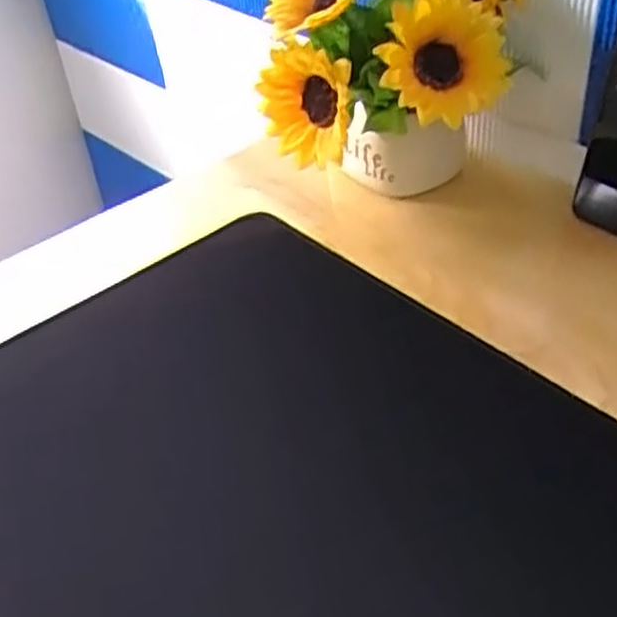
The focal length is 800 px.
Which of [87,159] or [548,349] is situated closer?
[548,349]

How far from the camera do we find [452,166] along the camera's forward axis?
653 millimetres

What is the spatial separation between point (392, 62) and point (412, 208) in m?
0.14

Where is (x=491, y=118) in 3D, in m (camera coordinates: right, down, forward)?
(0.149, -0.154, 0.643)

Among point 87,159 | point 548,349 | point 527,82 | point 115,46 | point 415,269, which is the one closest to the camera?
point 548,349

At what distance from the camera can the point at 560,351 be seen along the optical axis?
506 mm

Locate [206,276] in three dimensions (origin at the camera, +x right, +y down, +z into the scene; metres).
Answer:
(-0.072, -0.023, 0.576)

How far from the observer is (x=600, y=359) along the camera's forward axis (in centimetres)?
49.8

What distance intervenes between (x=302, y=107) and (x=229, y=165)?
11.0cm

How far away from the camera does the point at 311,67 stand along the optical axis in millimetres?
571

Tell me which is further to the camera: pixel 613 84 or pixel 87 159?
pixel 87 159

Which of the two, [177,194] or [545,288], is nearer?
[545,288]

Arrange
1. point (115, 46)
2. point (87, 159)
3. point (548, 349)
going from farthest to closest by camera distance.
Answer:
1. point (87, 159)
2. point (115, 46)
3. point (548, 349)

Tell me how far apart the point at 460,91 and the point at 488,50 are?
3.3cm

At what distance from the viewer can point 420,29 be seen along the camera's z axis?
0.54 metres

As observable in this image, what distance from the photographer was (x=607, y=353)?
19.70 inches

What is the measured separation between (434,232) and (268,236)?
127 millimetres

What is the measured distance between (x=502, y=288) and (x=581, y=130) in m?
0.15

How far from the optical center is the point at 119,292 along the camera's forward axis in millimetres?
570

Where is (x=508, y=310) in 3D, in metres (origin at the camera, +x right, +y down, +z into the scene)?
(0.138, 0.001, 0.543)

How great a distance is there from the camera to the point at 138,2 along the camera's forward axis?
106.6 cm

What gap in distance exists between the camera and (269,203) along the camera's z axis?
2.218 ft
